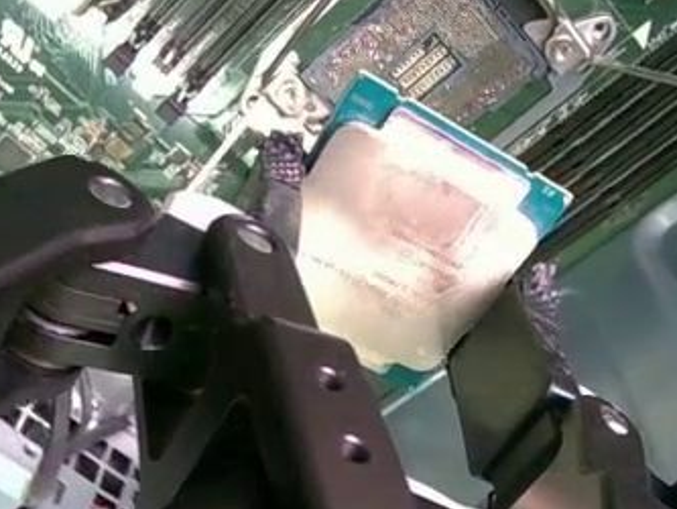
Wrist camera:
straight-line distance pixel [17, 487] to the cpu at [427, 237]: 16 cm.
pixel [454, 45] vs the cpu at [427, 237] nearer: The cpu at [427, 237].
pixel [568, 92] / pixel [454, 45] distance: 4 cm.
depth reading for pixel [399, 345]: 16 cm.
pixel [554, 381] or pixel [568, 92] in front: Pixel [554, 381].
pixel [399, 345] ↔ pixel [554, 381] distance: 4 cm.
